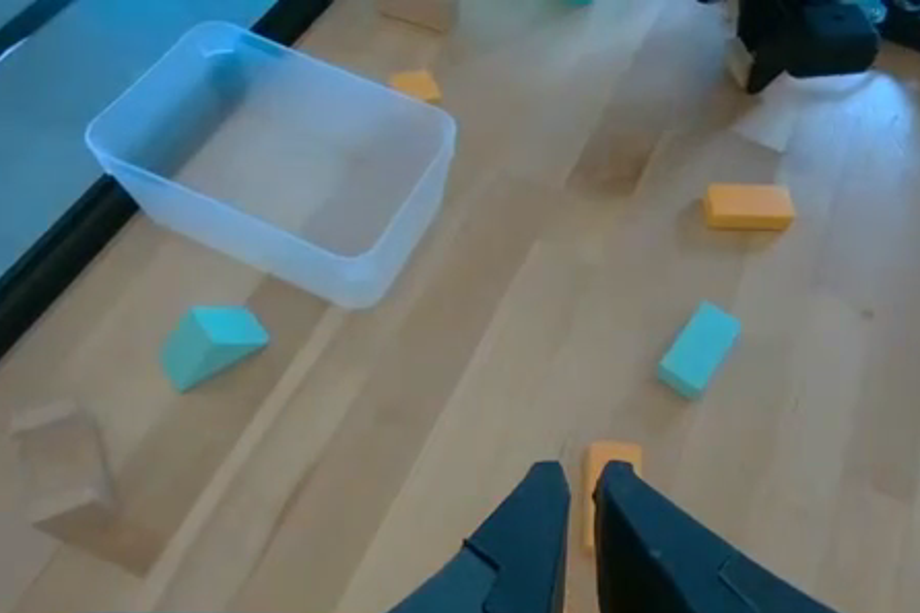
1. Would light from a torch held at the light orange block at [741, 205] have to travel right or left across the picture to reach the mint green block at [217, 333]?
left
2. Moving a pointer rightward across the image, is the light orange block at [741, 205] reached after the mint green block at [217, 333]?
yes
